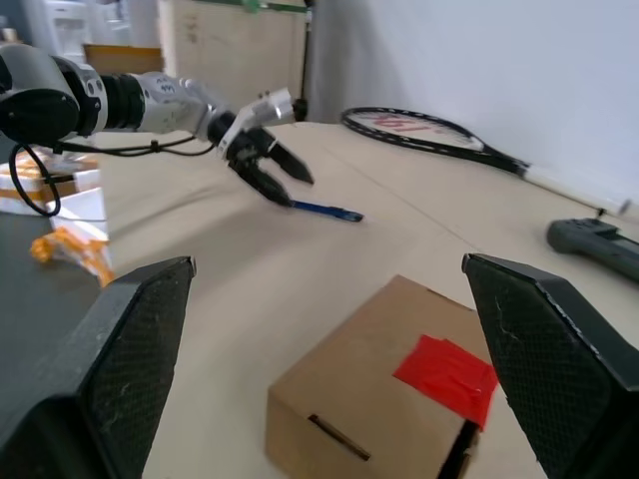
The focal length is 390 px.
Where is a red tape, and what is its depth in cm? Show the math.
Position in the image: (440, 369)
Endpoints: (411, 352), (490, 399)
Size in pixels = √((490 - 411)² + (399 - 352)²) = 92 px
Real size ≈ 4.6 cm
Depth = focal length × real size / size in pixels = 390 × 4.6 / 92 = 19.5 cm
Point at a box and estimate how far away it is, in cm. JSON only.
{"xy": [344, 419], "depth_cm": 18.3}
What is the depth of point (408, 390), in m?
0.198
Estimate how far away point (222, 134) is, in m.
0.453
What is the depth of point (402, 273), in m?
0.402
